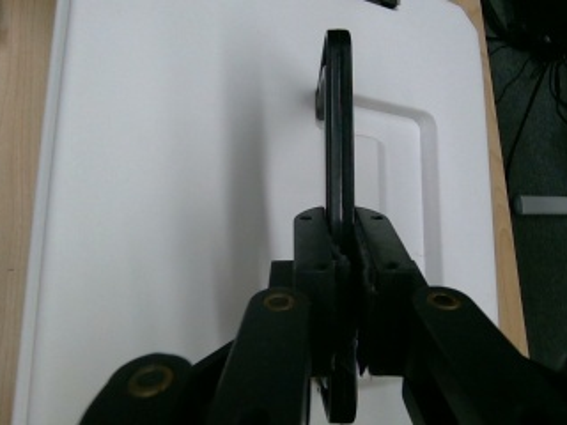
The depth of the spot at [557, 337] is 128.1 cm.
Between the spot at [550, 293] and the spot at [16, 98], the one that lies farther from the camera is the spot at [550, 293].
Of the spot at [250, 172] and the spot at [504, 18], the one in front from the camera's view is the spot at [250, 172].
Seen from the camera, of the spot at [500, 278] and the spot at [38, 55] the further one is the spot at [500, 278].
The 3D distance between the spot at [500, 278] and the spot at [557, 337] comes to 118.3 cm.
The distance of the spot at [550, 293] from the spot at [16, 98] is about 155.3 cm.
